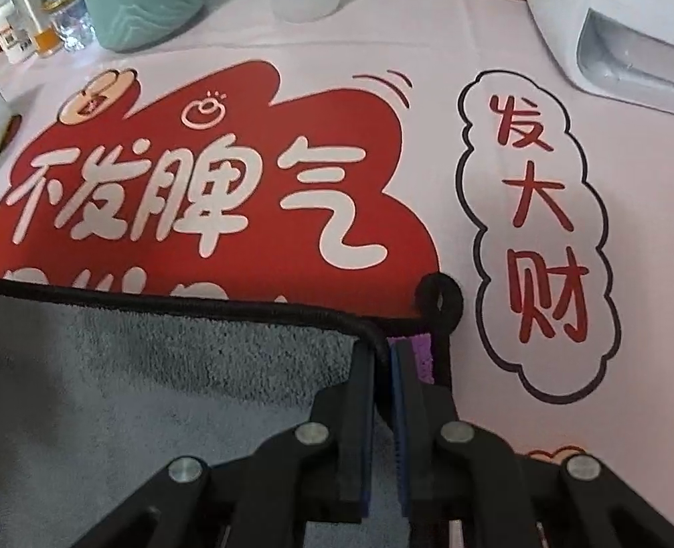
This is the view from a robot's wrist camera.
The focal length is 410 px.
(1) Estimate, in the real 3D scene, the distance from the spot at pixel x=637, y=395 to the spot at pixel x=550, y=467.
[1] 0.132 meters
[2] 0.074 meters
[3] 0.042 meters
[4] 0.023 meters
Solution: [1] 0.132 meters
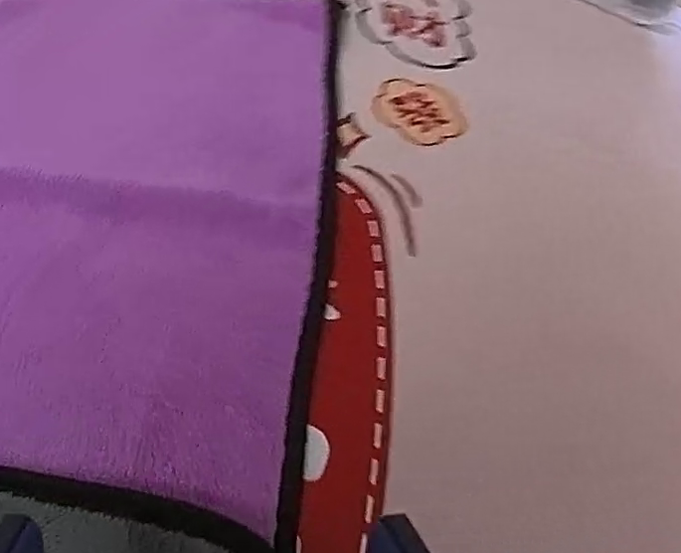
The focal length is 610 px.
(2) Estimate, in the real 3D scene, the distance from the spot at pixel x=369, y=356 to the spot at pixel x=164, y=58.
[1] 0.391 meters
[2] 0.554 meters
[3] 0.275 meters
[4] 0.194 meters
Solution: [4] 0.194 meters
